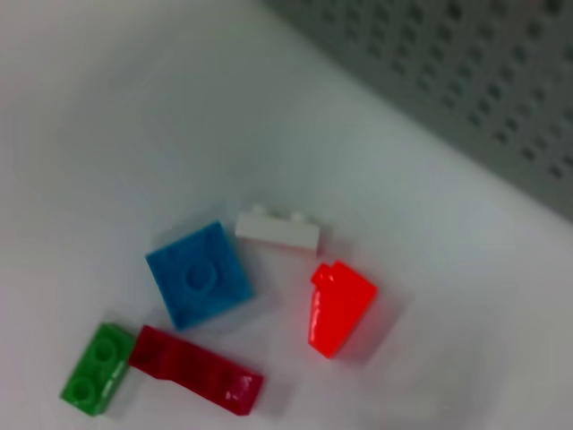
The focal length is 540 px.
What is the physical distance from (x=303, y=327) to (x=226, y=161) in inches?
2.96

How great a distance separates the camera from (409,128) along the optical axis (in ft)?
0.734

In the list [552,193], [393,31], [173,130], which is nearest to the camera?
[393,31]

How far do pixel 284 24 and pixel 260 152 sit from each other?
0.175 ft

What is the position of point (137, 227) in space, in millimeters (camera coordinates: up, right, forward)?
(-4, -63, 223)

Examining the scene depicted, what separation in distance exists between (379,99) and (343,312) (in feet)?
0.290

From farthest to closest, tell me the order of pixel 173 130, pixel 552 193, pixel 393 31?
pixel 173 130 > pixel 552 193 > pixel 393 31

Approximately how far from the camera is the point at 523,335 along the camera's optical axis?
20.7 cm

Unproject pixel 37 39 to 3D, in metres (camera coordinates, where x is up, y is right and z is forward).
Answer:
(0.079, -0.113, 0.242)

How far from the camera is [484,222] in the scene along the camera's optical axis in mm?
217

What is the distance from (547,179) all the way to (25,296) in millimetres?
202

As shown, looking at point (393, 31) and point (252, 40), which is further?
point (252, 40)

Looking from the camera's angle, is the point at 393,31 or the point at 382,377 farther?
the point at 382,377

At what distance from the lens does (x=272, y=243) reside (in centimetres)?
21.1

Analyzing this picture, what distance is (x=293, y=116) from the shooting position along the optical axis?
22.9 cm

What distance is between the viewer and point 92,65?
0.782 feet

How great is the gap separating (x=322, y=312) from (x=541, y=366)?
3.30 inches

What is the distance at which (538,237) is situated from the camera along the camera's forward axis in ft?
0.703

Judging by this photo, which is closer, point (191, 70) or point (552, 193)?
point (552, 193)

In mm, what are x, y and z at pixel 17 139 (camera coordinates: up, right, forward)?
(34, -117, 233)

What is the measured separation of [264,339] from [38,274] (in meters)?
0.095

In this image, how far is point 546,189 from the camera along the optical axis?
0.642 feet

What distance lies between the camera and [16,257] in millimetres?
223
